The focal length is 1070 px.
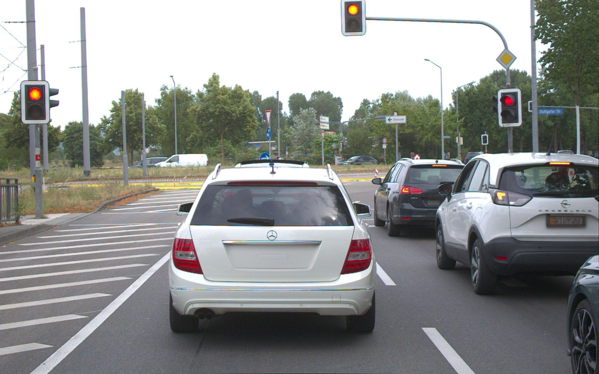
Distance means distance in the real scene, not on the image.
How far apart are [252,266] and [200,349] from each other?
2.83 ft

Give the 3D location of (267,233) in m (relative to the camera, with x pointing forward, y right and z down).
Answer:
(8.33, -0.23, 0.39)

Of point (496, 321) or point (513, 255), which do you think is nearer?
point (496, 321)

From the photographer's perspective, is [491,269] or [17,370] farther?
[491,269]

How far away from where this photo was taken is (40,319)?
10.1 meters

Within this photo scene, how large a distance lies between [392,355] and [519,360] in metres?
0.99

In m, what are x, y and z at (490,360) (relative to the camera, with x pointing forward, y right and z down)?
(8.20, 1.48, 1.35)

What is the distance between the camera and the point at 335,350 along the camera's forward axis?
8554mm

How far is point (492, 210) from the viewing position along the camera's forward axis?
11.8 metres

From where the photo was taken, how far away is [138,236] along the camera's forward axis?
65.6 feet

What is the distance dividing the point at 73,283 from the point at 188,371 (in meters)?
5.24

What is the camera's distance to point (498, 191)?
11.6 meters

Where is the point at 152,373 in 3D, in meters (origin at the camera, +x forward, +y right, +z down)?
(7.65, -1.04, 1.35)

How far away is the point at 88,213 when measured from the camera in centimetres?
2655

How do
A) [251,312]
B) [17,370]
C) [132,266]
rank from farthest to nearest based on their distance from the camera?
[132,266]
[251,312]
[17,370]

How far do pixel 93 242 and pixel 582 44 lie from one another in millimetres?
10104

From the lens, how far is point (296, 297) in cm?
822

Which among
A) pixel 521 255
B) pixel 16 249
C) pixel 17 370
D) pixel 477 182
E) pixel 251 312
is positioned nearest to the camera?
pixel 17 370

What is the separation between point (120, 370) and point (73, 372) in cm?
33

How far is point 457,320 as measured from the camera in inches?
399

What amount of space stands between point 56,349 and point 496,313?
4.43 metres

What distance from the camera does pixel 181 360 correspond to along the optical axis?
8.12 meters

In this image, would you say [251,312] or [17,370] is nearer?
[17,370]
